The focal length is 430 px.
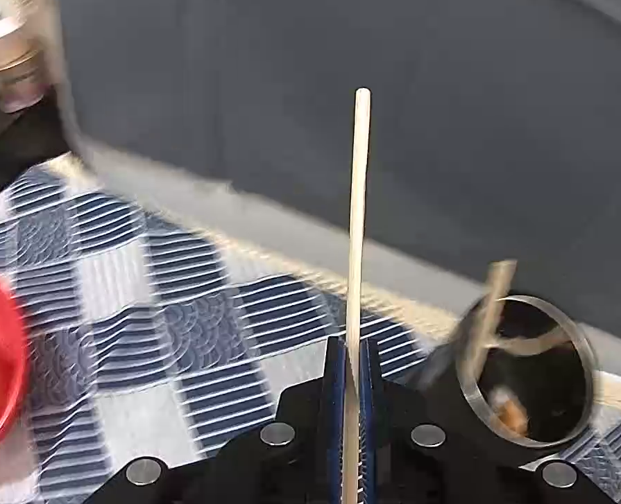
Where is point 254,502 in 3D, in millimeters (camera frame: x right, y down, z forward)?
(-10, 41, 60)

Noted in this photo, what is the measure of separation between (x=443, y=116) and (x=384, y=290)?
19.0 centimetres

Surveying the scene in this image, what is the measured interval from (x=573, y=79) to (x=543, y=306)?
16.2cm

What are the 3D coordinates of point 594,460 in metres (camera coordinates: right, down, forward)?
(0.289, 0.221, 0.332)

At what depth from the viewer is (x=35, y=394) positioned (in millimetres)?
294

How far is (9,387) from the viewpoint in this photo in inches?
9.93

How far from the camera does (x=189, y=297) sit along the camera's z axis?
0.381m

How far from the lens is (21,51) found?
36.1 centimetres

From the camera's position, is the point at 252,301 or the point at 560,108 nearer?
the point at 560,108

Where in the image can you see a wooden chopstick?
[354, 281]

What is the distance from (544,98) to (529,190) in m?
0.090

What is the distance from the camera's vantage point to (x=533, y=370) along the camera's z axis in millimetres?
262

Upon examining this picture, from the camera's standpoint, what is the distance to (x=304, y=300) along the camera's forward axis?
1.313 feet

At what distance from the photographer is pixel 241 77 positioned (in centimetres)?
34.8

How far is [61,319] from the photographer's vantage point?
0.339m

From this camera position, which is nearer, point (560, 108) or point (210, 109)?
point (560, 108)

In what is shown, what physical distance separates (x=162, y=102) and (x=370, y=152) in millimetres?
220

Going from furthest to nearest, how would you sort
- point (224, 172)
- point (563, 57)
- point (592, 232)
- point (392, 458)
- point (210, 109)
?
point (224, 172) → point (210, 109) → point (592, 232) → point (563, 57) → point (392, 458)
